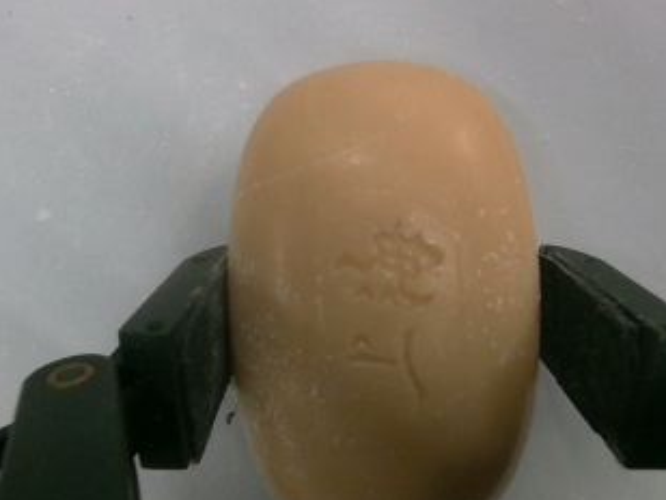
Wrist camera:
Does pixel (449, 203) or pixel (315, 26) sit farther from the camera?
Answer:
Of pixel (449, 203) and pixel (315, 26), the more remote from the camera is pixel (315, 26).
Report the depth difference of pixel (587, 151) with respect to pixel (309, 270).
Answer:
Compared with pixel (309, 270), pixel (587, 151) is farther from the lens by 30 mm.
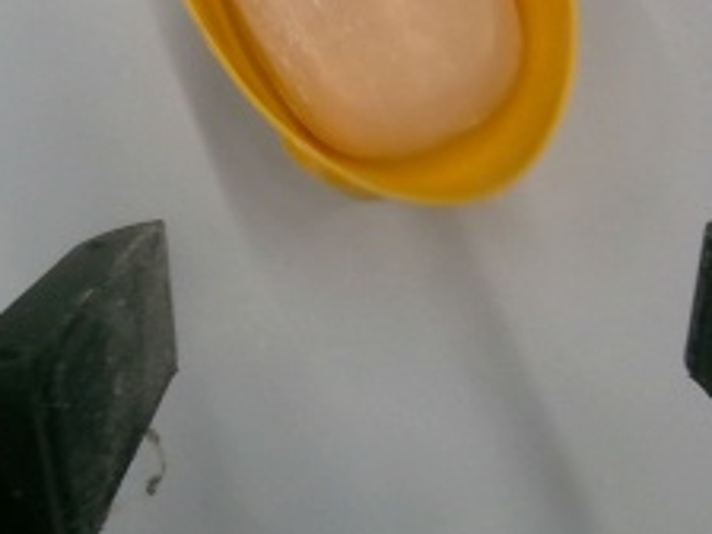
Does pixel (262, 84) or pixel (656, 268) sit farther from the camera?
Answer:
Of pixel (262, 84) and pixel (656, 268), the more remote from the camera is pixel (656, 268).
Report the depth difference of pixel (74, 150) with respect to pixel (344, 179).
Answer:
Compared with pixel (344, 179), pixel (74, 150) is farther from the lens by 43 mm.
